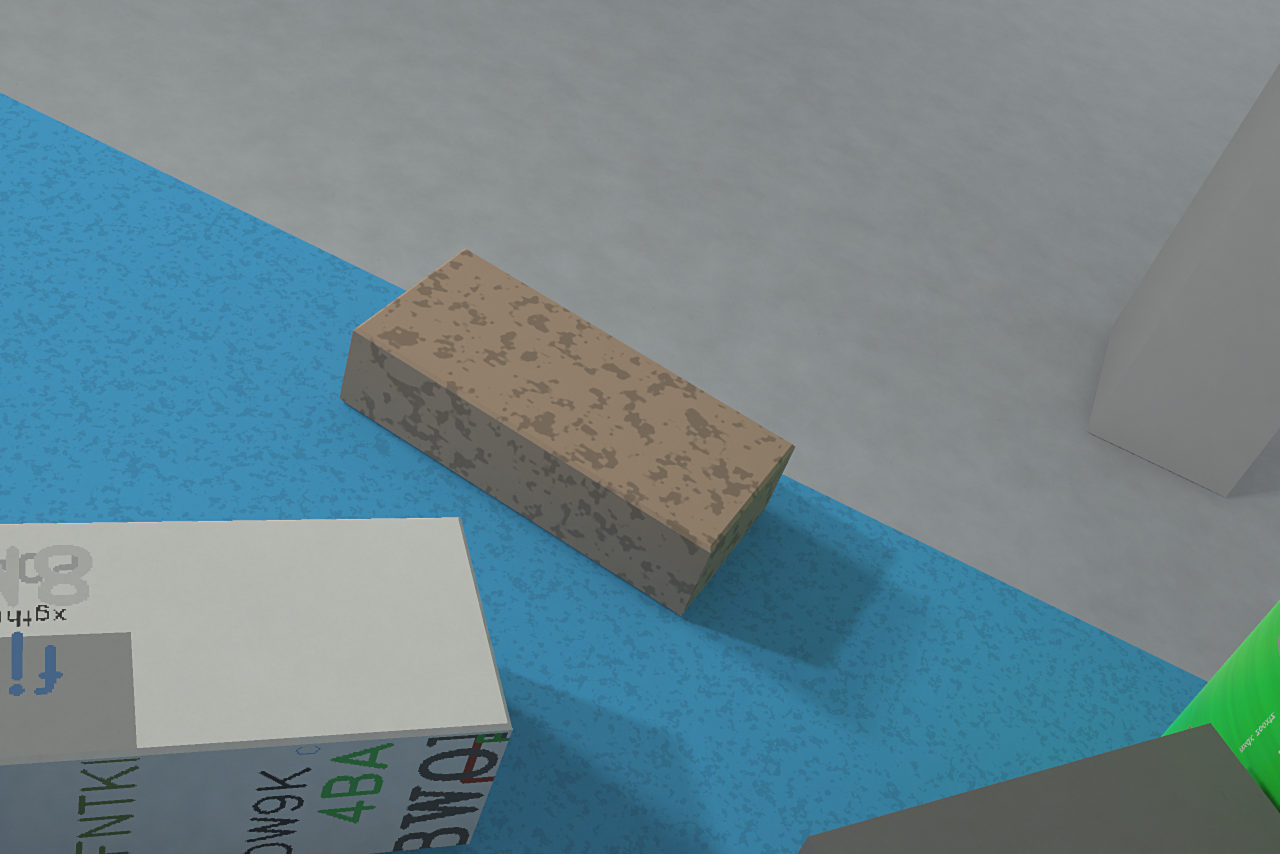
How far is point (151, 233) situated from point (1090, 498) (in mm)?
1578

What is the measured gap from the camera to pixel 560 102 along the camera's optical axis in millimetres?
2093

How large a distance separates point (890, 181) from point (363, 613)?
6.618 feet

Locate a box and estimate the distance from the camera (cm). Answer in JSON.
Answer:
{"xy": [566, 425], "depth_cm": 31.6}

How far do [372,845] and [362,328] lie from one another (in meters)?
0.112

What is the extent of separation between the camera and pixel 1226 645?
5.489 ft

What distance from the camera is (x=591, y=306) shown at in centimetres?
179.0

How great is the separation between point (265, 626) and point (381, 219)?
5.244 ft

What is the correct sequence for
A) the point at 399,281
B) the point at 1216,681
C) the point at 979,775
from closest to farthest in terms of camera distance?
the point at 1216,681 < the point at 979,775 < the point at 399,281

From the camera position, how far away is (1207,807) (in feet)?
0.800

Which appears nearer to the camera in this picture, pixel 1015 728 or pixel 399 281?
pixel 1015 728

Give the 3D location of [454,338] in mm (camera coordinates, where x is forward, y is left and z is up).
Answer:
(326, 40, 19)

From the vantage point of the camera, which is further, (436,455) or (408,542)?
(436,455)

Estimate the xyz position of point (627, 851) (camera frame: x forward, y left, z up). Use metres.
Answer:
(0.273, 0.002, -0.076)

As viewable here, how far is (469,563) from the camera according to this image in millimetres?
263

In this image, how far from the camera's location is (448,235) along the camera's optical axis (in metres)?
1.811

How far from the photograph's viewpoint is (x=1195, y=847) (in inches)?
9.34

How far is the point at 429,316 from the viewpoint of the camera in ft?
1.080
